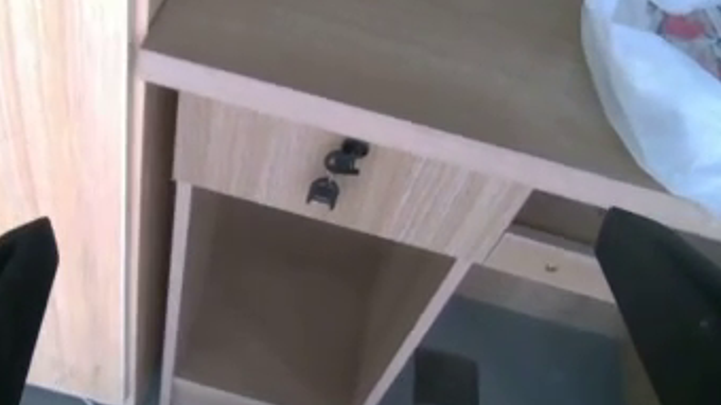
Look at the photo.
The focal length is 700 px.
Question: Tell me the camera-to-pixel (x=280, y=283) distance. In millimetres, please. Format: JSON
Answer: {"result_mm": 1112}

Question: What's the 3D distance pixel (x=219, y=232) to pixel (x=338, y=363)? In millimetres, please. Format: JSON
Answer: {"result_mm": 294}

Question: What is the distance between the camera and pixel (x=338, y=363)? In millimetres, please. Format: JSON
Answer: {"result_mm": 1045}

